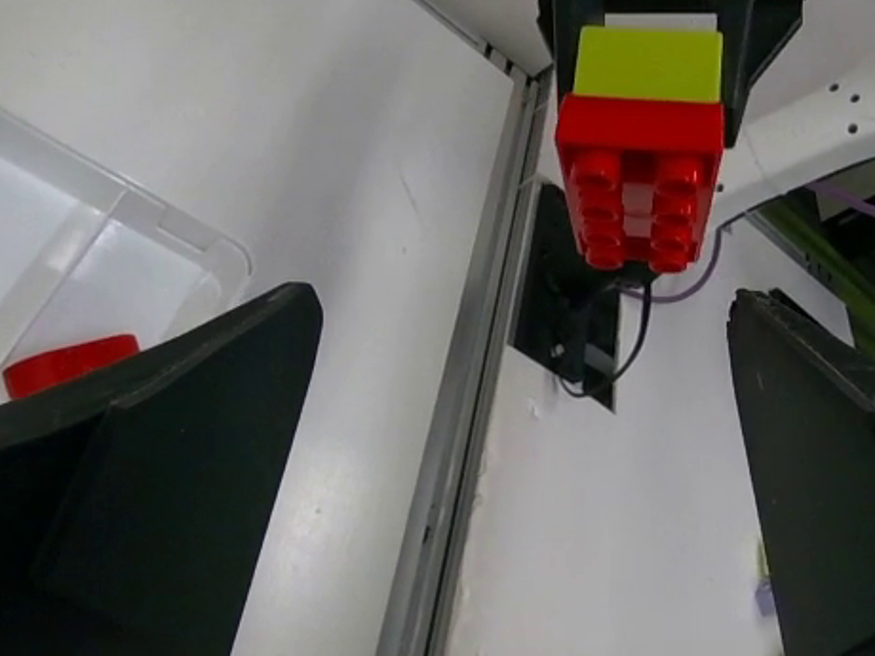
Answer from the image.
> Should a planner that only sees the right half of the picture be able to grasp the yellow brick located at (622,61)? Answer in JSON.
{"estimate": "yes"}
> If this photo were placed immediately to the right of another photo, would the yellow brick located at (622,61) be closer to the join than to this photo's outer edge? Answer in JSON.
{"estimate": "no"}
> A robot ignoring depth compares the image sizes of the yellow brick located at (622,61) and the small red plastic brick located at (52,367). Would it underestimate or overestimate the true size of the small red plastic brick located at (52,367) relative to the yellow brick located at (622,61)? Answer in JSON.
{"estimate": "underestimate"}
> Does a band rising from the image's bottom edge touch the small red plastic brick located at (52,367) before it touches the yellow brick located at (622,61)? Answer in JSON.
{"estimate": "yes"}
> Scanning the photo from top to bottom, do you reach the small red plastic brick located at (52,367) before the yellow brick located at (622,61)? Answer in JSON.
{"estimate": "no"}
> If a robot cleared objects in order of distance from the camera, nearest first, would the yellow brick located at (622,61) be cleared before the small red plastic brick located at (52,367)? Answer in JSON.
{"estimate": "yes"}
